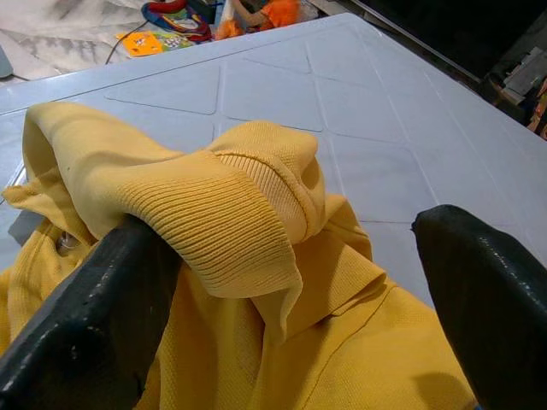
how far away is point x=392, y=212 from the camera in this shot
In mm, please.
Looks like 291 millimetres.
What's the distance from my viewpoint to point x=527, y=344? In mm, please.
Depth: 61 millimetres.
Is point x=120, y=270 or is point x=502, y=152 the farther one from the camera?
Point x=502, y=152 sits farther back.
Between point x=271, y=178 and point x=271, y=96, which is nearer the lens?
It's point x=271, y=178.
